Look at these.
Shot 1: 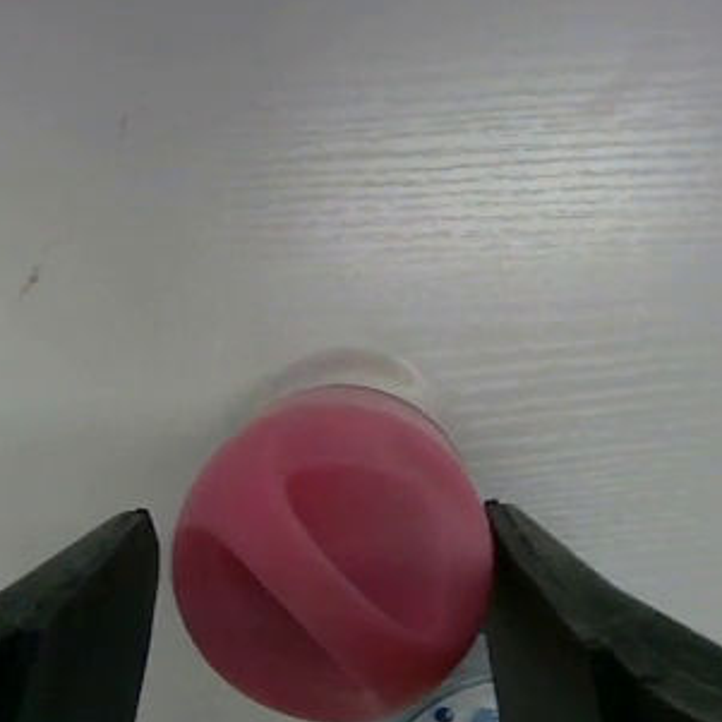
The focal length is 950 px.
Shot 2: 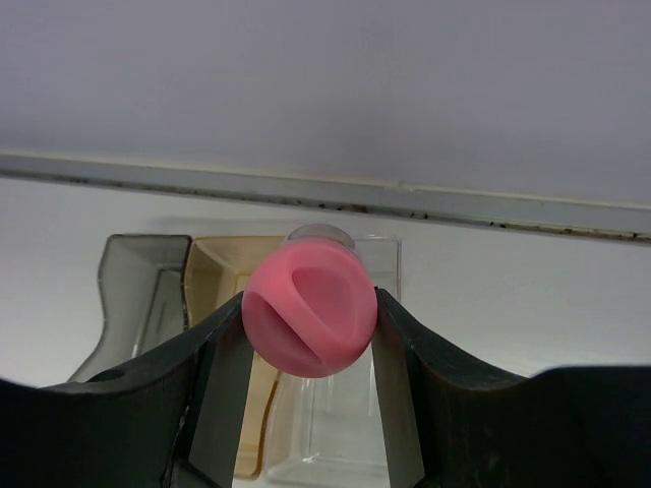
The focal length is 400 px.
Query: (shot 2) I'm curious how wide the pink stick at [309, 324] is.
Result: 4.3 centimetres
